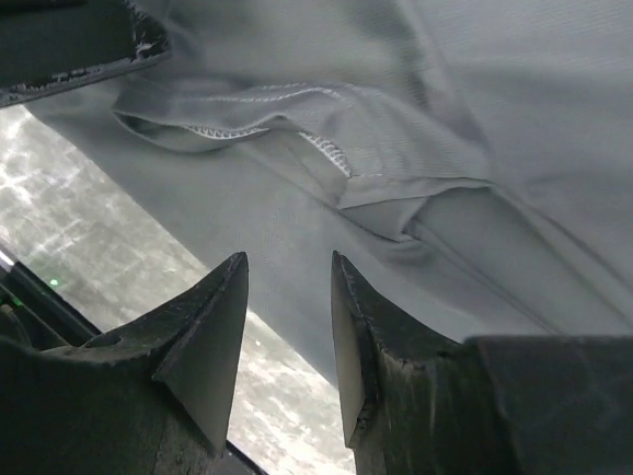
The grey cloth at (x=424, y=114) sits 8 cm from the gripper's fingertips.
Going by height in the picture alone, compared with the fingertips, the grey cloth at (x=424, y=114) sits higher.
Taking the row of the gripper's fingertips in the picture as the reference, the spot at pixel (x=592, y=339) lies below it.
